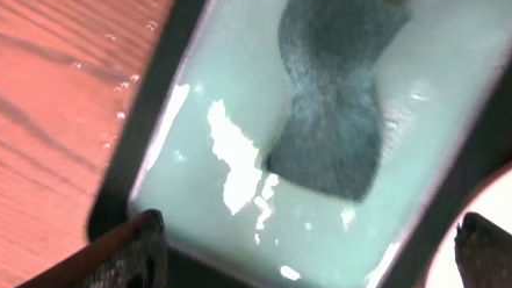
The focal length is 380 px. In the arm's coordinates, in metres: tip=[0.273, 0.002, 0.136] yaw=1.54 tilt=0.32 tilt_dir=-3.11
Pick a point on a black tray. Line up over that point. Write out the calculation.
Black tray: pixel (199, 283)
Spot straight below the gripper: (314, 129)
Gap right in the picture ~ -0.075 m
Gap up in the picture ~ -0.110 m
Picture right, in the arm's axes = (cos(yaw), sin(yaw)) = (cos(1.54), sin(1.54)) = (0.031, 1.000)
Picture up, in the arm's axes = (-sin(yaw), cos(yaw)) = (-1.000, 0.031)
Move = gap right * picture right + gap up * picture up = -0.075 * (0.031, 1.000) + (-0.110) * (-1.000, 0.031) = (0.108, -0.078) m
New position = tip + move = (0.273, 0.002) + (0.108, -0.078) = (0.381, -0.076) m
Length of the move = sqrt(0.108**2 + (-0.078)**2) = 0.133 m
Lined up to begin with (within 0.02 m)? 0.133 >= 0.02, so no
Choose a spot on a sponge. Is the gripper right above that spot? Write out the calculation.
Sponge: pixel (340, 23)
Spot straight below the gripper: (314, 129)
Gap right in the picture ~ 0.013 m
Gap up in the picture ~ 0.058 m
Picture right, in the arm's axes = (cos(yaw), sin(yaw)) = (cos(1.54), sin(1.54)) = (0.031, 1.000)
Picture up, in the arm's axes = (-sin(yaw), cos(yaw)) = (-1.000, 0.031)
Move = gap right * picture right + gap up * picture up = 0.013 * (0.031, 1.000) + 0.058 * (-1.000, 0.031) = (-0.058, 0.015) m
New position = tip + move = (0.273, 0.002) + (-0.058, 0.015) = (0.215, 0.017) m
Length of the move = sqrt((-0.058)**2 + 0.015**2) = 0.060 m
Lined up (within 0.02 m)? 0.060 >= 0.02, so no
